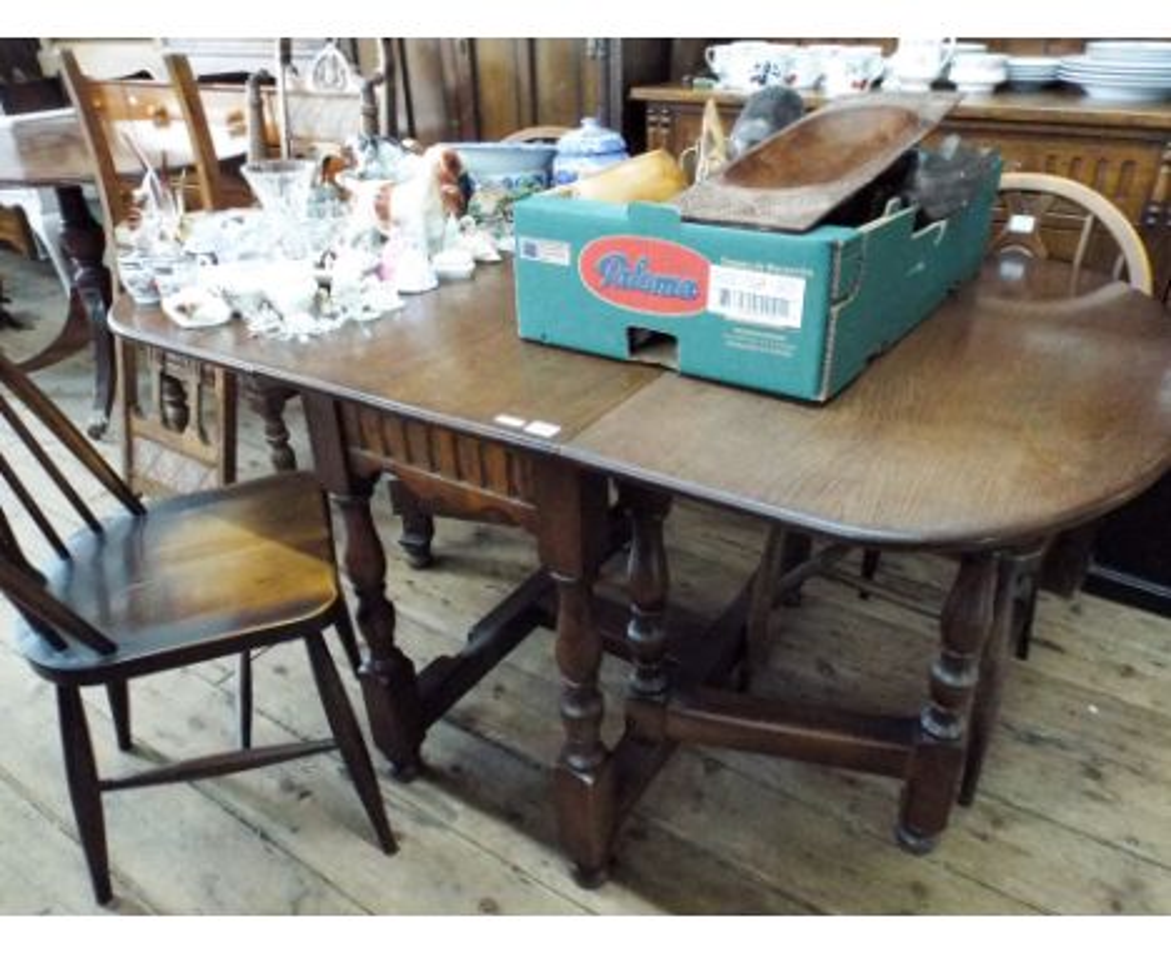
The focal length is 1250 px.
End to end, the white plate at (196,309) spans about 0.09 metres.
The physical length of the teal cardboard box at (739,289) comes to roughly 0.52 metres.
